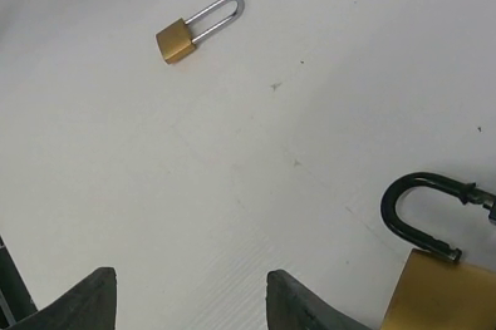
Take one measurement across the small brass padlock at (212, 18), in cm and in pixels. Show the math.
Real size ~ 7.4 cm
Opposite edges: (160, 51), (242, 0)
Size in pixels = sqrt((242 - 160)**2 + (51 - 0)**2) = 97 px
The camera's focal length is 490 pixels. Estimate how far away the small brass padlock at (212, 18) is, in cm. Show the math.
Distance = focal length * real size / size in pixels = 490 * 7.4 / 97 = 37.4 cm
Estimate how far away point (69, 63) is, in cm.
46.7
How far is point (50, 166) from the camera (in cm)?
45.0
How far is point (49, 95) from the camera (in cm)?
47.2
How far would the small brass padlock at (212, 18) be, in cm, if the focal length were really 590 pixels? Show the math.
Distance = focal length * real size / size in pixels = 590 * 7.4 / 97 = 45.0 cm
